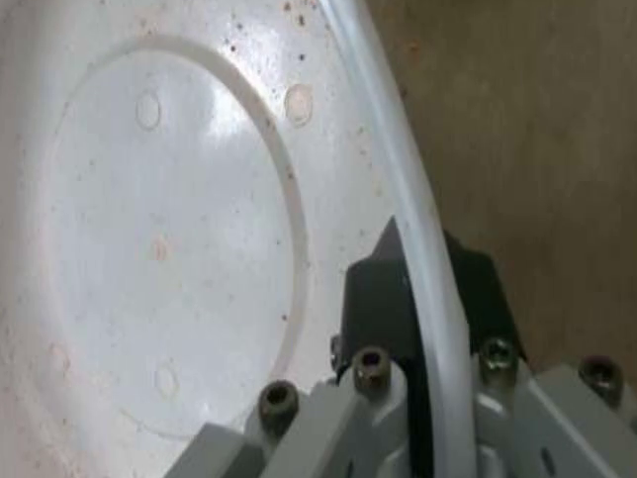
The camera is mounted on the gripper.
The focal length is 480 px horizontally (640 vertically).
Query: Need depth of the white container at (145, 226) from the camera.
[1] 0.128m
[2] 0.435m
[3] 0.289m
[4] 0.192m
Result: [4]
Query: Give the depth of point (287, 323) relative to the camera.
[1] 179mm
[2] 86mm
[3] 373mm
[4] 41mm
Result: [1]
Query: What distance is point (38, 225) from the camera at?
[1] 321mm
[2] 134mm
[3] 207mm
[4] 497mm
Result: [3]
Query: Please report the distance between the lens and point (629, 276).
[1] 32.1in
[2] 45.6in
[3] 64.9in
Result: [1]
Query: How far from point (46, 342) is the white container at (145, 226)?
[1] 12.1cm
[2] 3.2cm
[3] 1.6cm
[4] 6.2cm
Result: [4]
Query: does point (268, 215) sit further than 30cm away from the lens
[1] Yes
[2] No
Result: [2]
